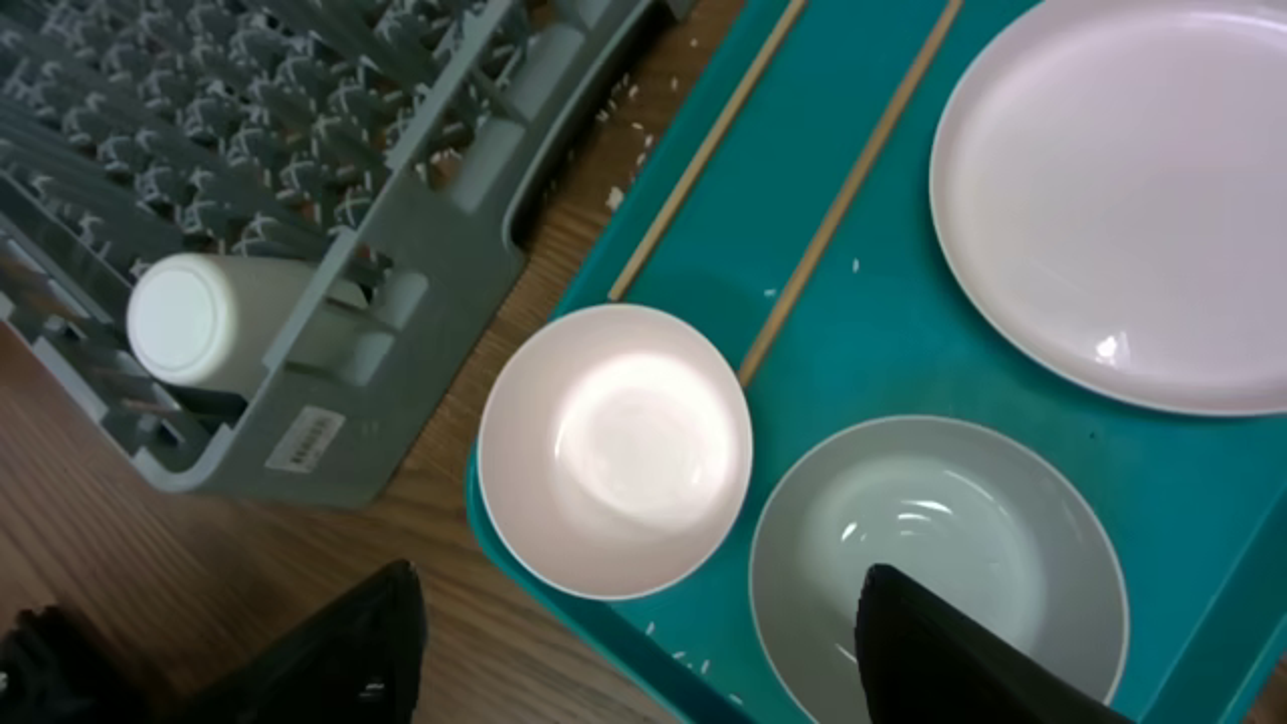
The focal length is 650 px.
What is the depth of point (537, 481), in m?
0.30
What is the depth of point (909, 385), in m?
0.28
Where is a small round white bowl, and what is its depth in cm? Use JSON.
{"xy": [614, 435], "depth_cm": 30.0}
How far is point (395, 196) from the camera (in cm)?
26.6
